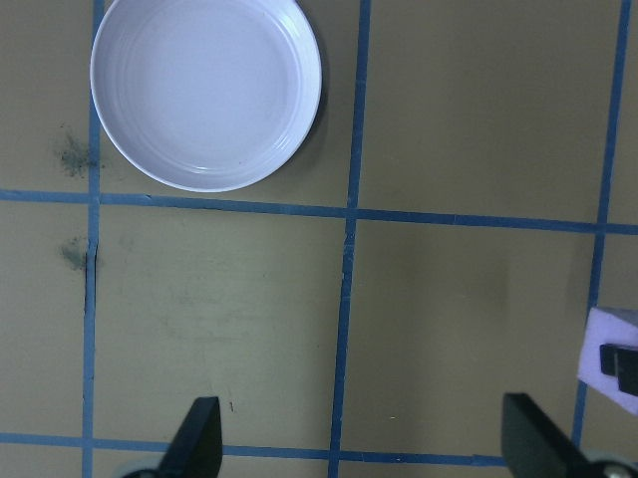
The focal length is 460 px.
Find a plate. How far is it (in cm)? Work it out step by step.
Position in the image: (206, 85)
Opposite edges: (93, 96), (319, 96)
Span in pixels = 319 - 93 = 226 px
Actual span ≈ 19.4 cm
Distance = focal length · actual span / span in pixels = 460 · 19.4 / 226 = 39.5 cm
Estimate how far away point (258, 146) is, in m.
0.422
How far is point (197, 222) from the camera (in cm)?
43.0
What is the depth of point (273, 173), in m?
0.429
